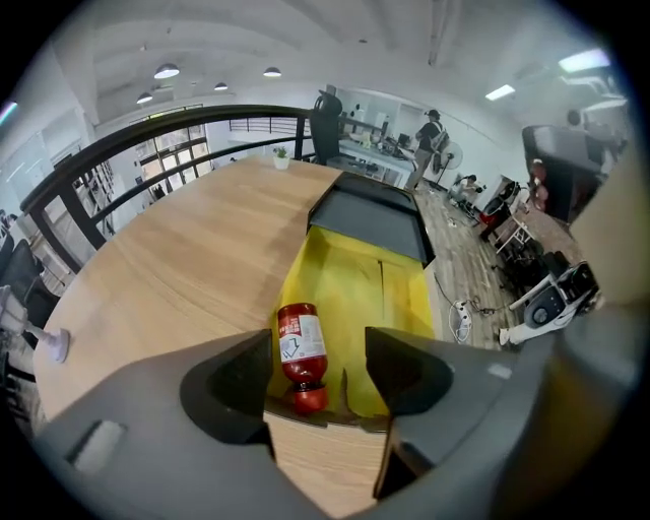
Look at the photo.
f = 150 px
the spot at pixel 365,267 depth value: 10.3 in
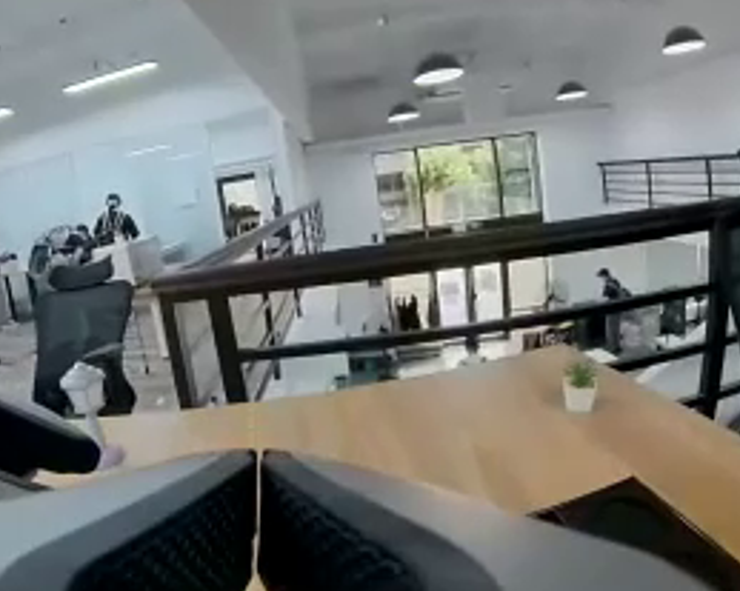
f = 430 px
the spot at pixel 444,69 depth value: 161.7 in
